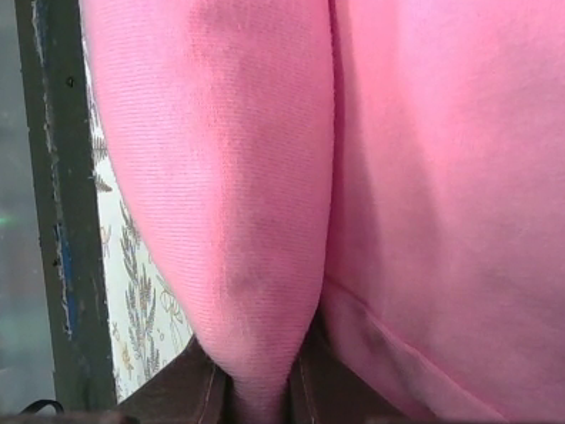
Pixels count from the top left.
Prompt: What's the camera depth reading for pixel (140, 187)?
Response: 102 mm

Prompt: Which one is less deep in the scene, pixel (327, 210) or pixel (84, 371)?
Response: pixel (327, 210)

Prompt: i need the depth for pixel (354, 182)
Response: 120 mm

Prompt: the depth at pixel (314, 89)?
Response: 103 mm

